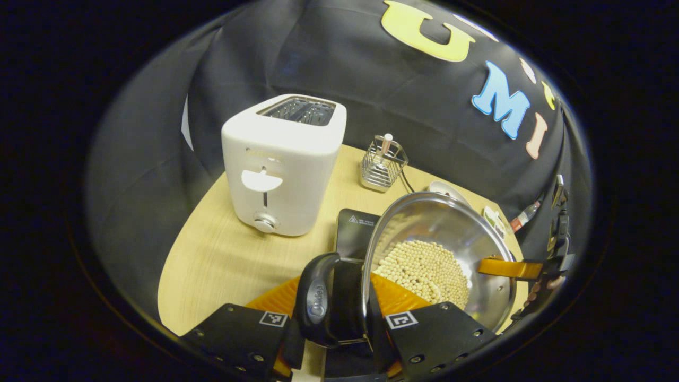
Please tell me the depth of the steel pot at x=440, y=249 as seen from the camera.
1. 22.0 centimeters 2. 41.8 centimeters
1
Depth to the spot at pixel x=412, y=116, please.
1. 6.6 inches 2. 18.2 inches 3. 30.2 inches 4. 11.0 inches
2
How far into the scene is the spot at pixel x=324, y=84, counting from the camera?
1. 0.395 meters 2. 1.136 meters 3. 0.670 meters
1
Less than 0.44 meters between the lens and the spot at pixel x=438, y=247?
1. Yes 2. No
1
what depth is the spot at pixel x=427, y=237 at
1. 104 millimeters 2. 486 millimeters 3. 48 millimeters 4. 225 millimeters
4
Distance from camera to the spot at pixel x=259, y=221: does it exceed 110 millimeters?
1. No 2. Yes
2
